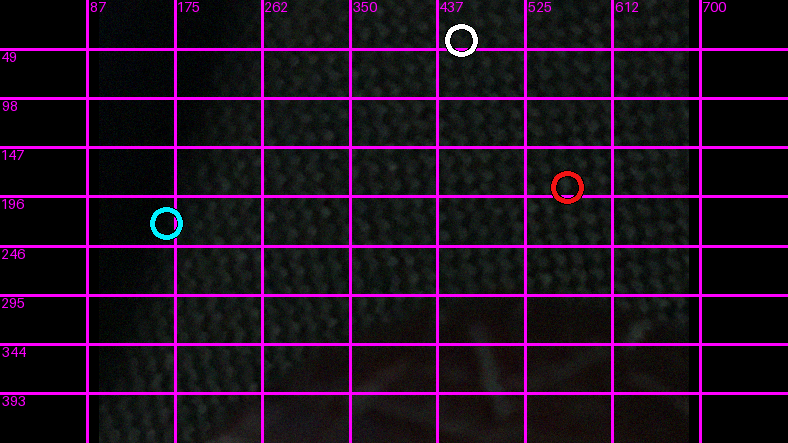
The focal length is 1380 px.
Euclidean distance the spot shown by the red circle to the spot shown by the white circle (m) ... 0.018
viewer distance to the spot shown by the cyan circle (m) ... 0.138
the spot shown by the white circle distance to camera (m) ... 0.135
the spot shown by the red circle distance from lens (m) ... 0.136
